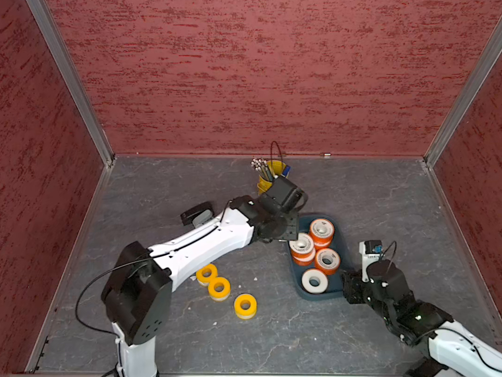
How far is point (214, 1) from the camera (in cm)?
84.3
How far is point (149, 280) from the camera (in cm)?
46.1
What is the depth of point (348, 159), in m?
1.253
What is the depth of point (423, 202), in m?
1.123
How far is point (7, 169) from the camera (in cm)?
76.7
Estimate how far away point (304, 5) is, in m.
0.853
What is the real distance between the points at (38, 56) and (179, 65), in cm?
36.0
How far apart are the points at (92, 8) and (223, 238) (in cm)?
72.4
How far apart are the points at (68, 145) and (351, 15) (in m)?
0.884
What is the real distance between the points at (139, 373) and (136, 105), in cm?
80.2
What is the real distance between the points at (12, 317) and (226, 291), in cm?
50.0
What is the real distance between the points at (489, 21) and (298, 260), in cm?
81.5
